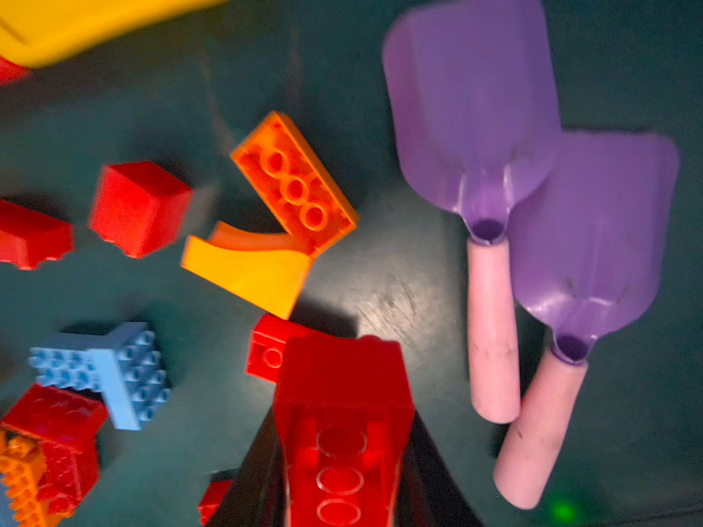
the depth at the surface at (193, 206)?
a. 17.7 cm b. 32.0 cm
a. 17.7 cm

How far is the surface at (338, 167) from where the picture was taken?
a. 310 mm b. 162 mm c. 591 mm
b. 162 mm

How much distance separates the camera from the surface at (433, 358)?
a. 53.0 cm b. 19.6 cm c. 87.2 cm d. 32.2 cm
b. 19.6 cm

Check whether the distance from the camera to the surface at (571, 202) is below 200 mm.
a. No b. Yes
b. Yes

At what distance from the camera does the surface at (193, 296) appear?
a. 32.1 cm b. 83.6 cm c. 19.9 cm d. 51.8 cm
c. 19.9 cm

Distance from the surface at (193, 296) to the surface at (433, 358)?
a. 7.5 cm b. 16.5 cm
b. 16.5 cm

